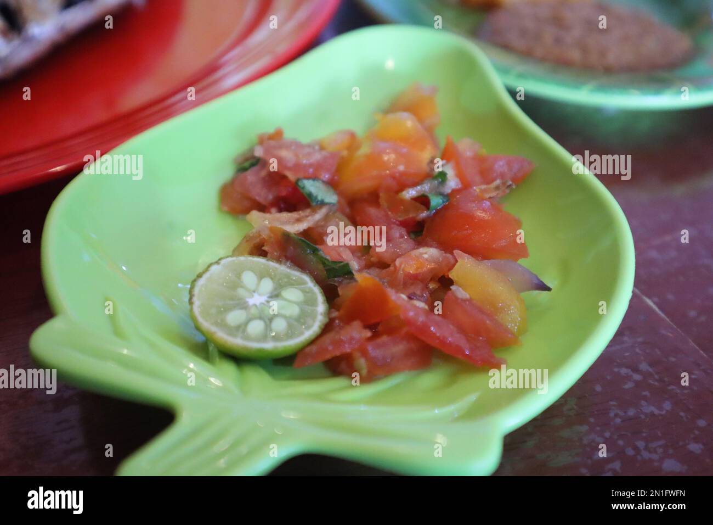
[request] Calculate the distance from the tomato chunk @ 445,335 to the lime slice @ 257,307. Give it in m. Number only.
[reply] 0.045
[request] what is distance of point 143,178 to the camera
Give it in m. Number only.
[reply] 0.223
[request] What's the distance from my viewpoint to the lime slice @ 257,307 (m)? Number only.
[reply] 0.197
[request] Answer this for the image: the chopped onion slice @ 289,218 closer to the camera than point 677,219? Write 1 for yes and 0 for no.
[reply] 1
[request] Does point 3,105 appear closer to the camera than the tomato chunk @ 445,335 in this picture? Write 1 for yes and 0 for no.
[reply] 0
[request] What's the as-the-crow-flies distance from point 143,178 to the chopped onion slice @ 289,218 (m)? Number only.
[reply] 0.041
